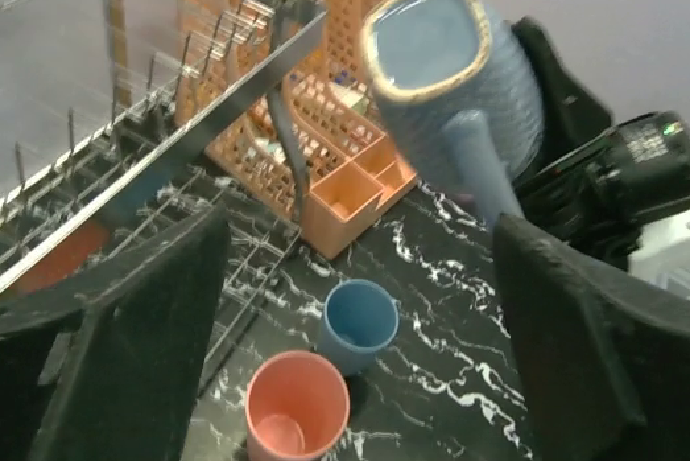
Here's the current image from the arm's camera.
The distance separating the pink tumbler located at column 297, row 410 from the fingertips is 42 cm.
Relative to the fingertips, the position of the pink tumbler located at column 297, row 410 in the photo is lower.
